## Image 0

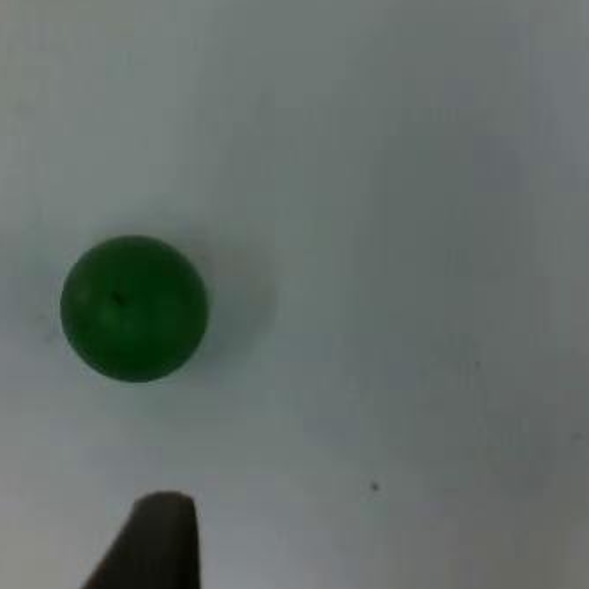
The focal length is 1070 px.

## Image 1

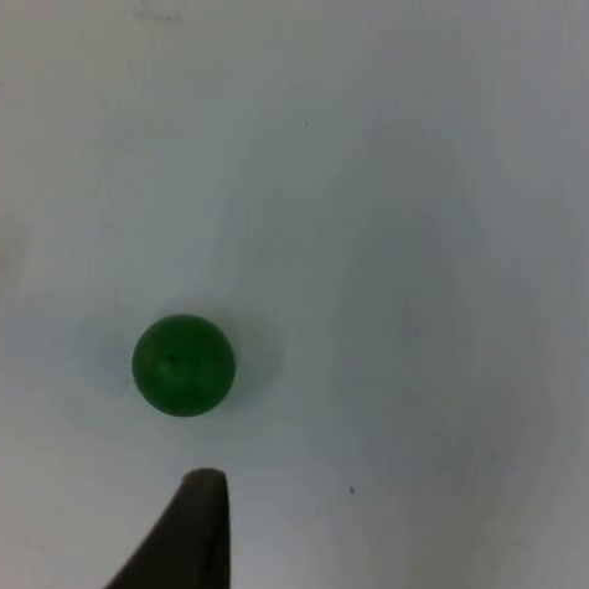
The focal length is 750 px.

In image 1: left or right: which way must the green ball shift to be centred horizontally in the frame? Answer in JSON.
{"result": "right"}

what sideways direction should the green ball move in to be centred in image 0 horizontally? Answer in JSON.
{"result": "right"}

